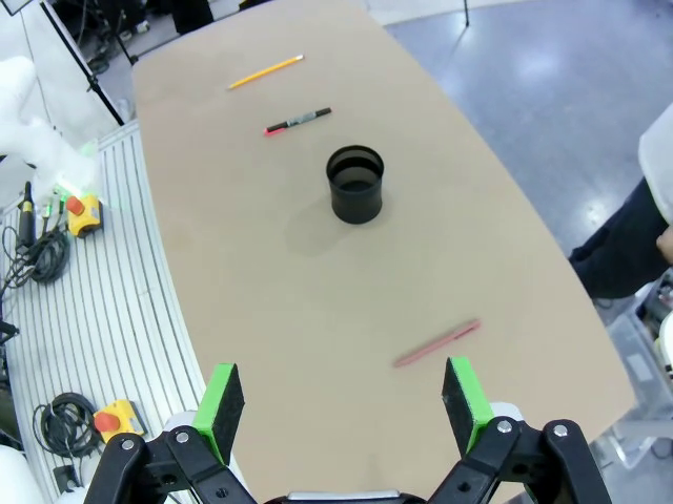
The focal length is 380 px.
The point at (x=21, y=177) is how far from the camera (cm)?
101.6 cm
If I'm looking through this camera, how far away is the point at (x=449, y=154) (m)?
0.638 m
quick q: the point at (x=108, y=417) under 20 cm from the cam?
no
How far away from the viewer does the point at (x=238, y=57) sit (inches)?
30.7 in
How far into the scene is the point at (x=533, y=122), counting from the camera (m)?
1.791 m
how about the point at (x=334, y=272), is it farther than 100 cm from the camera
no
